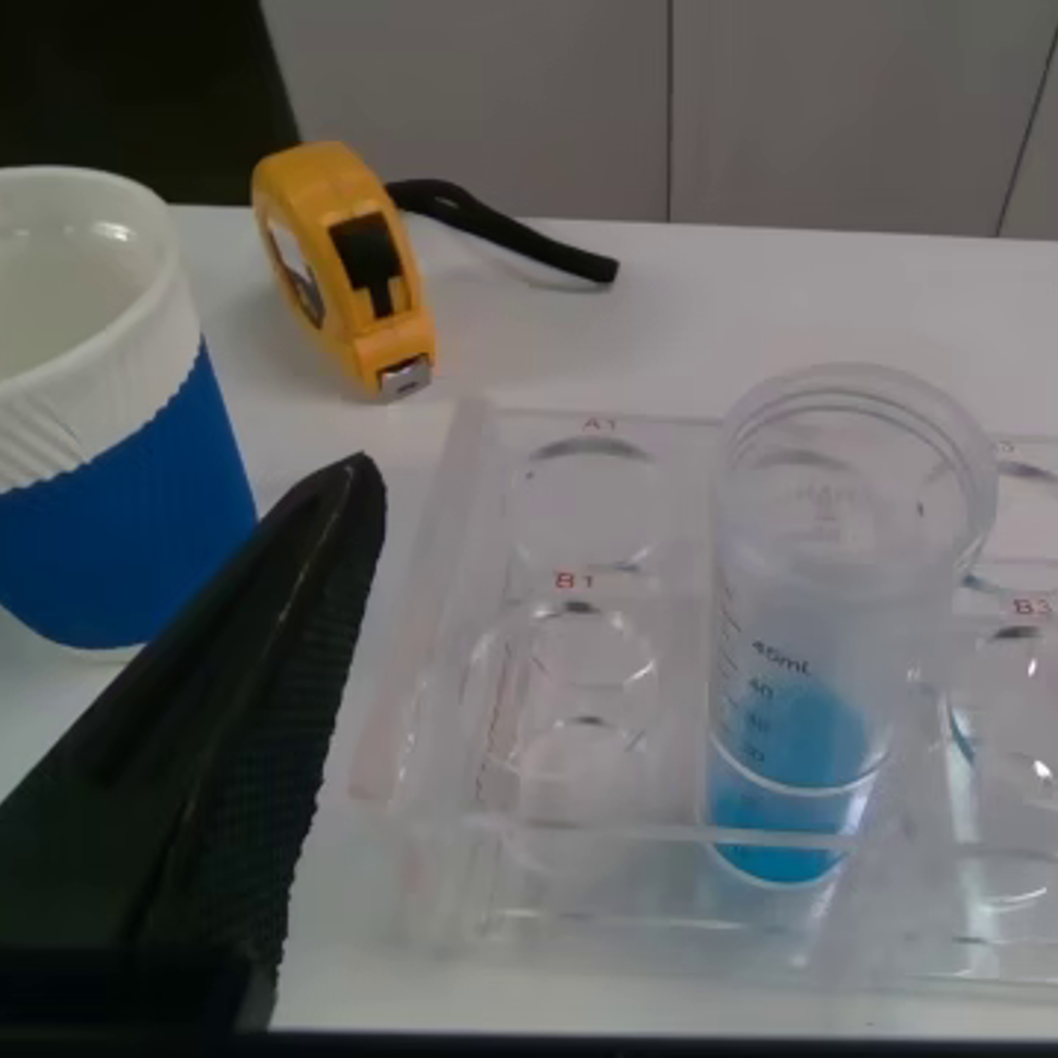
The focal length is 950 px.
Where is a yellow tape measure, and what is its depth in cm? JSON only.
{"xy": [339, 254], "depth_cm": 25.6}
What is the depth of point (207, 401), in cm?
20.0
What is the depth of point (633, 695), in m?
0.159
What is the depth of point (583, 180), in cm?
106.5
